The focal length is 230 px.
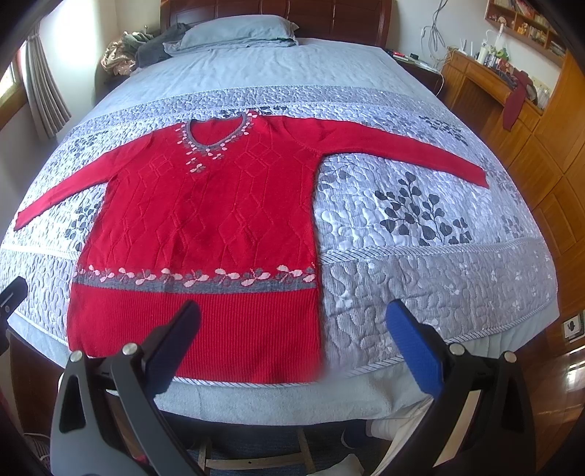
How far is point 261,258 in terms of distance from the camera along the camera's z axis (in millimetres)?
287

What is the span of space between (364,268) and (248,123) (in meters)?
0.432

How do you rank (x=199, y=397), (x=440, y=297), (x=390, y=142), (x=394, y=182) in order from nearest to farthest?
1. (x=199, y=397)
2. (x=440, y=297)
3. (x=394, y=182)
4. (x=390, y=142)

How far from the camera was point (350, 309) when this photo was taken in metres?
0.256

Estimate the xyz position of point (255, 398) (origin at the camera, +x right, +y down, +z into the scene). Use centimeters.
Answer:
(-4.4, 18.3, 21.2)

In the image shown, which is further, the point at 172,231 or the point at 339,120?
the point at 339,120

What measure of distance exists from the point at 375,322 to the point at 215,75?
100.1 cm

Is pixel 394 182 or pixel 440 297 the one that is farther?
pixel 394 182

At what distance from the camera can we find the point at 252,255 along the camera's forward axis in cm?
28.8

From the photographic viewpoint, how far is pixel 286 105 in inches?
21.74

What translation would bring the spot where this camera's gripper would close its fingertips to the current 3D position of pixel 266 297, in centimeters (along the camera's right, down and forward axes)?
(-3.3, 3.1, 13.0)

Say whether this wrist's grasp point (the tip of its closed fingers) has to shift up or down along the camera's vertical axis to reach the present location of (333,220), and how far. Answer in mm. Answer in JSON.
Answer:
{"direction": "up", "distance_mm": 66}

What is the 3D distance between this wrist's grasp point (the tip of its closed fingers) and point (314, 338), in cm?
13.4

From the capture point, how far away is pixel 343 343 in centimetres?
23.8

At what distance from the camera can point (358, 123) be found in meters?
0.484

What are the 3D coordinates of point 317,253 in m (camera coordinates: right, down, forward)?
(0.032, 0.018, 0.295)

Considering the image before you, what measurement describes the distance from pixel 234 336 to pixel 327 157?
0.351 metres

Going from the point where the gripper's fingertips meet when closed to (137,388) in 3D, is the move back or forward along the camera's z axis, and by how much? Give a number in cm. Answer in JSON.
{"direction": "back", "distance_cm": 8.2}

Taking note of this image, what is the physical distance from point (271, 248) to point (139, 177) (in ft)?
1.077

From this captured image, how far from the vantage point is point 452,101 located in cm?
136.3

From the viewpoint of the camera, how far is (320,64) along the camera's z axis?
0.775m

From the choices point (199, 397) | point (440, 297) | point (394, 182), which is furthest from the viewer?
point (394, 182)

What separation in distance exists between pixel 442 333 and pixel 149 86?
4.120 ft

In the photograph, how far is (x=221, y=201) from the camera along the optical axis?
346mm

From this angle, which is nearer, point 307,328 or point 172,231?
point 307,328

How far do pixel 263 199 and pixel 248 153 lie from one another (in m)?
0.140

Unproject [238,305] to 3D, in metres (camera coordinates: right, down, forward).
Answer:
(-0.065, 0.077, 0.254)
